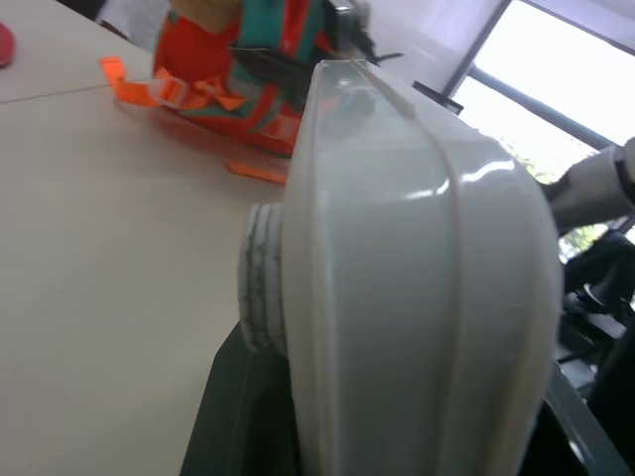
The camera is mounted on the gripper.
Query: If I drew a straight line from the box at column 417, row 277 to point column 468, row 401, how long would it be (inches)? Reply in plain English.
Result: Straight-line distance, the box at column 417, row 277 to point column 468, row 401: 0.8 inches.
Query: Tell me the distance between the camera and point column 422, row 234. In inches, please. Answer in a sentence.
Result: Relative to the camera, point column 422, row 234 sits at a depth of 2.1 inches.
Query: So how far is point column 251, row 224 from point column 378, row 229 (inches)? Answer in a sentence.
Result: Point column 251, row 224 and point column 378, row 229 sit about 0.8 inches from each other.
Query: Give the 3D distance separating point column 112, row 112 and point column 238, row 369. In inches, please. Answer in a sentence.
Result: The actual distance between point column 112, row 112 and point column 238, row 369 is close to 13.5 inches.
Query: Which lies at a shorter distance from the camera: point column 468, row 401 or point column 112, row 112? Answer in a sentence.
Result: Between point column 468, row 401 and point column 112, row 112, the one that comes first in depth is point column 468, row 401.
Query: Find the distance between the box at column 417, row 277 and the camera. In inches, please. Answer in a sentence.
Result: The depth at the box at column 417, row 277 is 2.0 inches.
